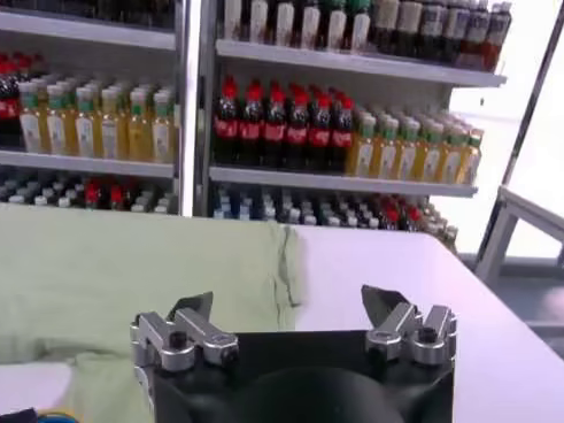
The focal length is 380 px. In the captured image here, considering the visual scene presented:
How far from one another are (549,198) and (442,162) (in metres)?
0.312

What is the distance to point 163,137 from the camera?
111.8 cm

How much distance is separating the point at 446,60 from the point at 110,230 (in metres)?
1.083

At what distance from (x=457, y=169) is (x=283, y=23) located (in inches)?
28.22

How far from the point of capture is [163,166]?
1.123 meters

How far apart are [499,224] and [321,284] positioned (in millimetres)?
864

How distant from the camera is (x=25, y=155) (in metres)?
1.073

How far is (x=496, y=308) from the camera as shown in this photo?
510mm

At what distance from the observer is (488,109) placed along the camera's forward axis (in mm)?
1695

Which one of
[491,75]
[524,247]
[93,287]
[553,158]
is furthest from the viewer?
[524,247]

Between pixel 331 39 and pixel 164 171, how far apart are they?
0.620 m

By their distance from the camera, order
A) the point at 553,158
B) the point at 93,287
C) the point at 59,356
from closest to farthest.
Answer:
the point at 59,356
the point at 93,287
the point at 553,158

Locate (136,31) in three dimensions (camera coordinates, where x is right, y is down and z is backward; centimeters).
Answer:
(-38.9, -47.9, -101.4)

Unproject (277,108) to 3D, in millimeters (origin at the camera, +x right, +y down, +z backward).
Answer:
(-14, -305, -1135)

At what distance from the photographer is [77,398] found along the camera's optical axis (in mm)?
305

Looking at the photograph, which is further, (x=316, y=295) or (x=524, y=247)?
(x=524, y=247)

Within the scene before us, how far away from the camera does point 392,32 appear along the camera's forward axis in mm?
1119

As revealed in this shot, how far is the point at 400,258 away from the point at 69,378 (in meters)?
0.476

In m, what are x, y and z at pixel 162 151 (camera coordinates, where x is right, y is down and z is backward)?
(-0.354, -0.178, -1.128)

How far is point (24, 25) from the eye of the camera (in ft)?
3.229

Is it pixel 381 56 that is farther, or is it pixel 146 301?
pixel 381 56

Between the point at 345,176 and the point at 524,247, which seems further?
the point at 524,247

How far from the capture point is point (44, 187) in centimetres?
126.7
